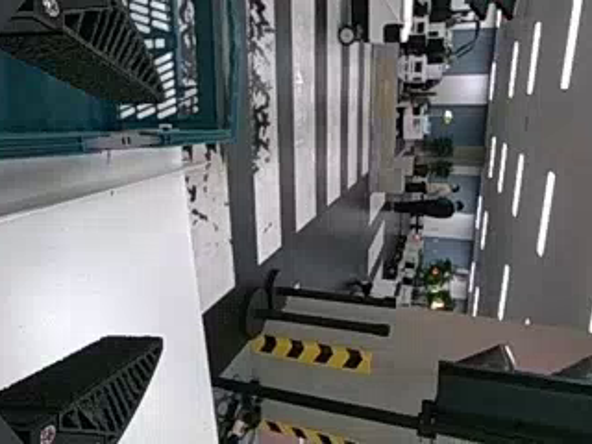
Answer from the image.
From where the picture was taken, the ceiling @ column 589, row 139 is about 14.1 feet away.
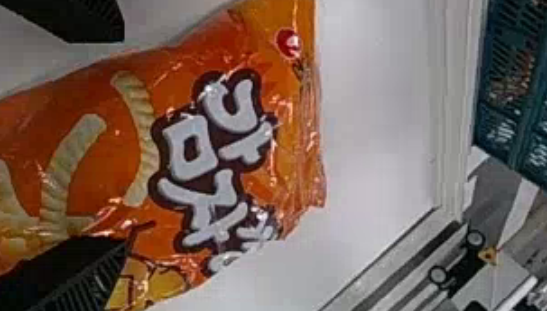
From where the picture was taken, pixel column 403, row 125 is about 1.4 feet away.
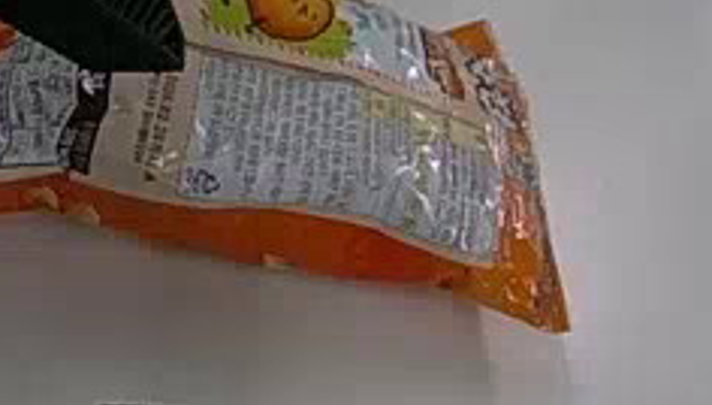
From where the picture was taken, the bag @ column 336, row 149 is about 0.7 feet away.
